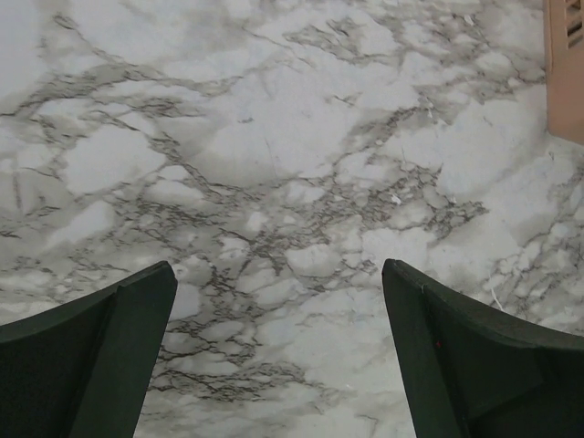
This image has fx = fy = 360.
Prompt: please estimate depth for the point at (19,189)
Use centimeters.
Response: Roughly 20.2 cm from the viewpoint.

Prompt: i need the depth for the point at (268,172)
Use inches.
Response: Maybe 9.8 in.

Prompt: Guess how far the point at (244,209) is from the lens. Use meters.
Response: Estimated at 0.240 m.

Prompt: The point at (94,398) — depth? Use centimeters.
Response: I'd estimate 8.9 cm.

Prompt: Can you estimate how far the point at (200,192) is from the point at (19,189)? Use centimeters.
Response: They're about 10.1 cm apart.

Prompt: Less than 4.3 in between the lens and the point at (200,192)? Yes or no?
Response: No.

